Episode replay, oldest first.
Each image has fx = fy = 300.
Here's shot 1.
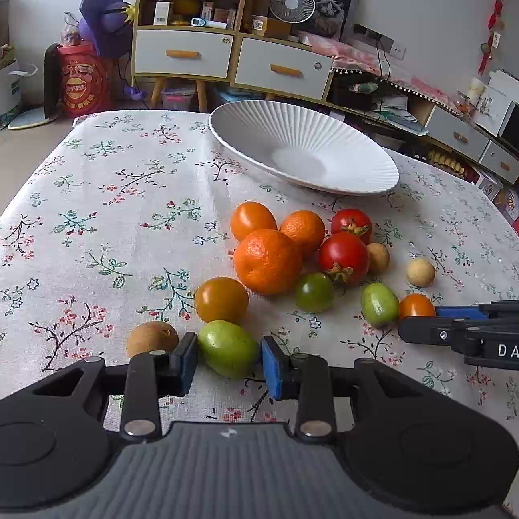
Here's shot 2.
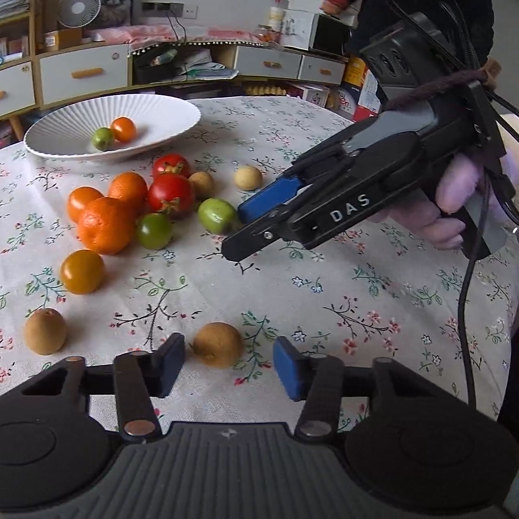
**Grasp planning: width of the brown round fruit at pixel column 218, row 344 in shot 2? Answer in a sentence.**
Measured across, the brown round fruit at pixel column 218, row 344 in shot 2 comes to 2.7 cm.

